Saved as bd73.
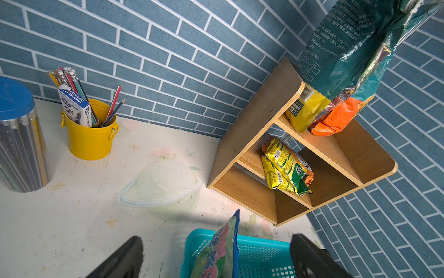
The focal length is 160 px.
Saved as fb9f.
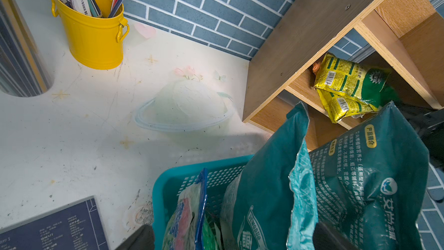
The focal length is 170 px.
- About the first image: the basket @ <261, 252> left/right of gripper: right
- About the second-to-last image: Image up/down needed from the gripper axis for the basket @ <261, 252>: down
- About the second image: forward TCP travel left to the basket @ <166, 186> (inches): 5.2
